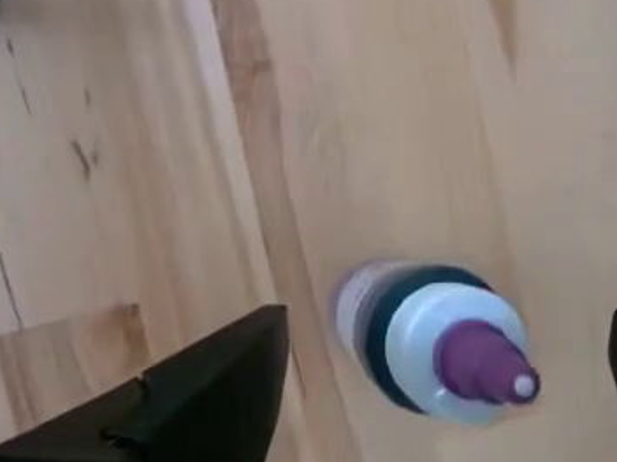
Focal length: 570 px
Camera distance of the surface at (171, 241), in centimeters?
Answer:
19.9 centimeters.
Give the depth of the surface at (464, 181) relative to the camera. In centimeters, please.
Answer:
20.5 centimeters.
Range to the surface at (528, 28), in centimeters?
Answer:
20.8 centimeters.
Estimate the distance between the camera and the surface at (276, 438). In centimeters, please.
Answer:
19.7 centimeters.
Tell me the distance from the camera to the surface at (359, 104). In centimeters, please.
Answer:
20.4 centimeters.
